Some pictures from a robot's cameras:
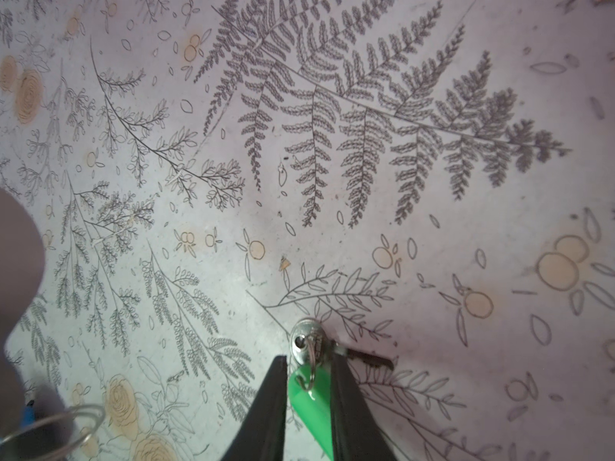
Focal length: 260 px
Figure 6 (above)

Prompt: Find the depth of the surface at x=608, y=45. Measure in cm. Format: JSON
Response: {"result_cm": 7.6}

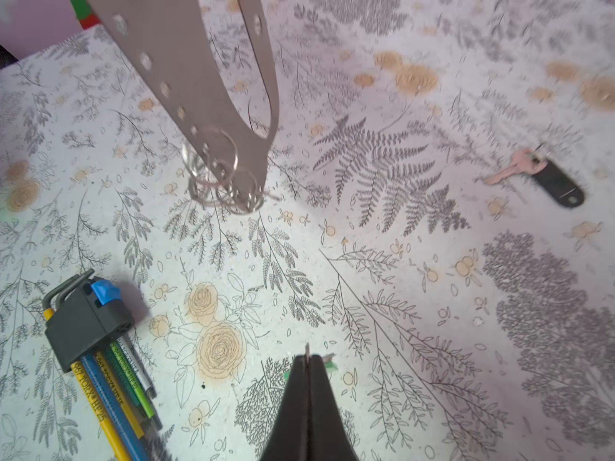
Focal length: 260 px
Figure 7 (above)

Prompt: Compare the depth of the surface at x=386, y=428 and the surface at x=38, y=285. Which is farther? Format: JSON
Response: {"result": "surface at x=38, y=285"}

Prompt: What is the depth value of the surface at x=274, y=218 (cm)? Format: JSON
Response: {"result_cm": 24.1}

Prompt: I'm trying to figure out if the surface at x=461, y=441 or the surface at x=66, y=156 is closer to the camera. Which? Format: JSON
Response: {"result": "surface at x=461, y=441"}

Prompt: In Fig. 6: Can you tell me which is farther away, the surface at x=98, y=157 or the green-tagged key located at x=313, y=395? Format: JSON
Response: {"result": "surface at x=98, y=157"}

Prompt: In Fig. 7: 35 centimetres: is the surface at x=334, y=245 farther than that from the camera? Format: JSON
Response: {"result": false}

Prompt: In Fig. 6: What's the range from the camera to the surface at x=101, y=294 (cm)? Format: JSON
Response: {"result_cm": 16.0}

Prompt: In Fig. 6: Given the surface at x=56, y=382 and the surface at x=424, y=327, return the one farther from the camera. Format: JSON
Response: {"result": "surface at x=56, y=382"}

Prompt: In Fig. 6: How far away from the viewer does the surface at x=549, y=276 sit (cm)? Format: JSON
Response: {"result_cm": 8.1}

